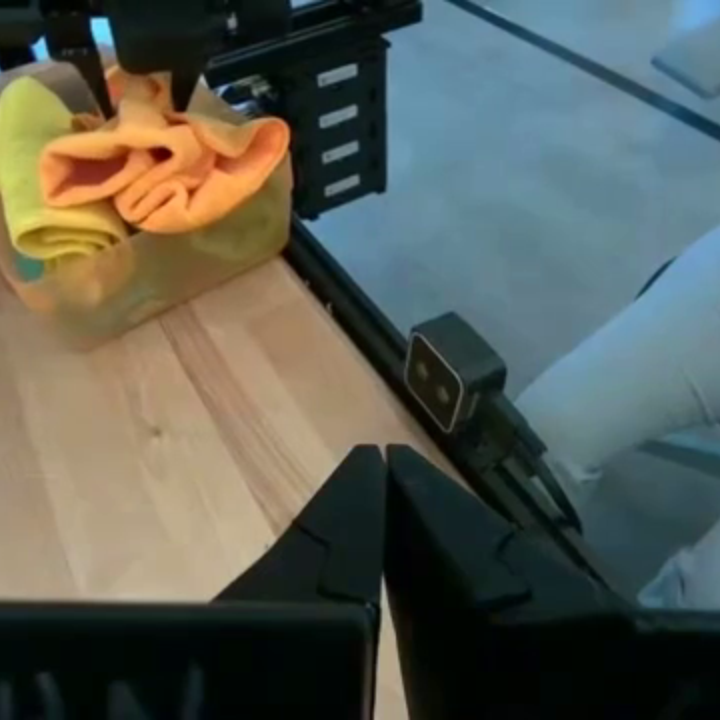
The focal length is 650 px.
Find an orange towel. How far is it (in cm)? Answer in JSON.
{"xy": [177, 163], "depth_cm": 36.8}
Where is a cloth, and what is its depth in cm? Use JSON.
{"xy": [679, 349], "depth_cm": 54.2}
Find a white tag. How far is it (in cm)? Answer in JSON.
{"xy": [349, 149], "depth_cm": 71.9}
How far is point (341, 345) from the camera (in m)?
0.396
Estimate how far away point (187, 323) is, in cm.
41.8
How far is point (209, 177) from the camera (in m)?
0.382
